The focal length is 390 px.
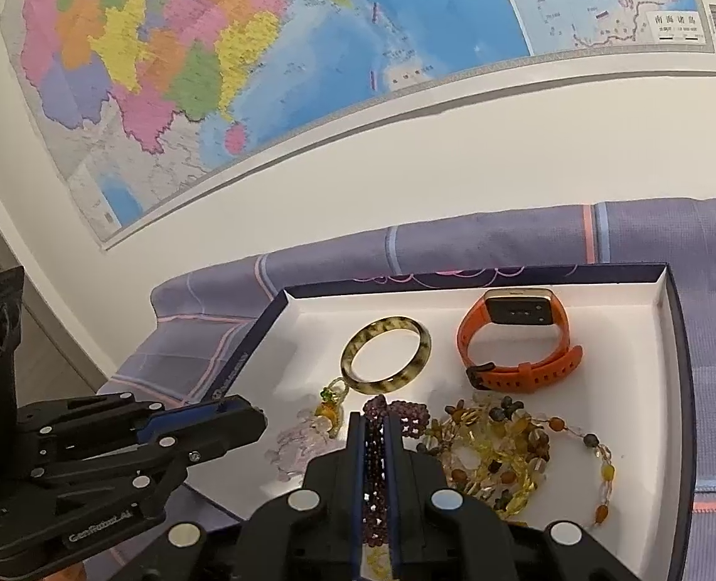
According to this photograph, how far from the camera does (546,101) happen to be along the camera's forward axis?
0.217 metres

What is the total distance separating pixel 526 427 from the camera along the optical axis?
16.1 centimetres

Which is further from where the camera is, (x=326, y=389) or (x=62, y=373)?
(x=62, y=373)

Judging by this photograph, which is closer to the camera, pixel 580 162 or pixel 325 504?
pixel 325 504

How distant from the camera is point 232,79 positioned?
30.8 centimetres

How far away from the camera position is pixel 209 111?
34.5 centimetres

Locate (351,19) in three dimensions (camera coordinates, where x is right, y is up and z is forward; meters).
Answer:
(-0.007, 0.203, 0.235)

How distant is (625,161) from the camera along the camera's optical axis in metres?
0.211

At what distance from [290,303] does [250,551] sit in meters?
0.289

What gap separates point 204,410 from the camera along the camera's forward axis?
0.167 metres

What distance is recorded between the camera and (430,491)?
79mm

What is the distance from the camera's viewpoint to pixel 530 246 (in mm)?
262

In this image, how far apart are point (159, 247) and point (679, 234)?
65.0 centimetres

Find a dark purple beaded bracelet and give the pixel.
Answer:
(375,463)

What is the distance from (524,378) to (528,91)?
190 mm

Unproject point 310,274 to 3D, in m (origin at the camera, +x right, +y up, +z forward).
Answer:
(-0.048, 0.016, 0.391)

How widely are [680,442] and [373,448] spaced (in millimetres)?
132

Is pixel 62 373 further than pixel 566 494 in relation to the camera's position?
Yes
